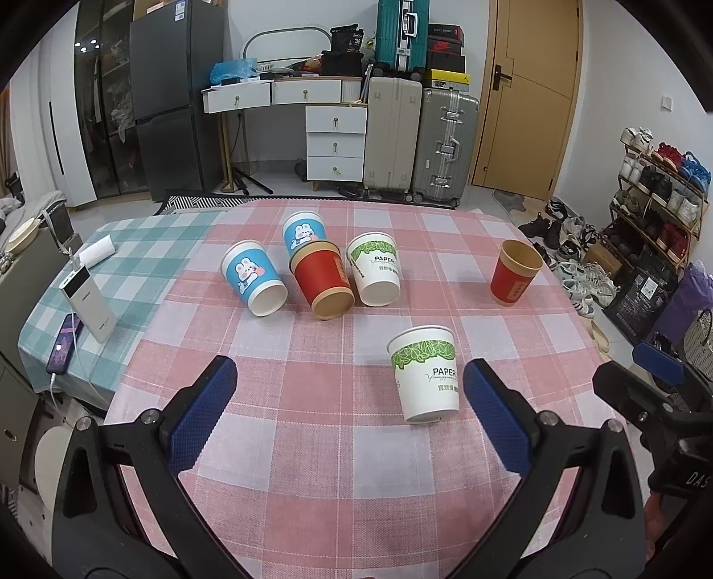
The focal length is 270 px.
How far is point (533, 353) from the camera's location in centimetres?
31.5

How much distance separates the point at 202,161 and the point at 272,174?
60.3 cm

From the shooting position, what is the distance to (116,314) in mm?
430

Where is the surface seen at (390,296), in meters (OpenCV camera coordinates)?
(0.054, 0.020, 0.362)

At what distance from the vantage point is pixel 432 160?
148.7cm

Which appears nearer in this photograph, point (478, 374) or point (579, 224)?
point (478, 374)

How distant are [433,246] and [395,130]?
48.12 inches

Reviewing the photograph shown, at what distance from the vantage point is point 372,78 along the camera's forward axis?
1213 millimetres

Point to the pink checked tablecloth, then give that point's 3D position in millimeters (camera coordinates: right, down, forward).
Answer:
(312, 446), at (-36, 161, 230)

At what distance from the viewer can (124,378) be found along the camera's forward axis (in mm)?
249

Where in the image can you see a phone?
(65, 343)

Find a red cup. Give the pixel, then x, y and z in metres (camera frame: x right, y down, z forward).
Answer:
(515, 279), at (0.239, -0.003, 0.345)

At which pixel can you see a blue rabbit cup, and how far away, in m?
(254, 279), 0.324 m

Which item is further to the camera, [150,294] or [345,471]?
[150,294]

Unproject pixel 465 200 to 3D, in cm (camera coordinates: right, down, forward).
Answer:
(84.5, -59.2, 181.9)

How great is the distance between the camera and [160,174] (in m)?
1.496

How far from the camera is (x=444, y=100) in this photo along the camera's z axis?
124.5cm

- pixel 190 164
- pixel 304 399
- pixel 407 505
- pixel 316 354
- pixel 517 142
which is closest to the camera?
pixel 407 505

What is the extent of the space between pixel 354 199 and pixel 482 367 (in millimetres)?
1659

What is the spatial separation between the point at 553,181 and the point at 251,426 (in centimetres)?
293.1

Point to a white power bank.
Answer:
(89,303)

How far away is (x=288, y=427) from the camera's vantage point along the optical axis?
243 millimetres
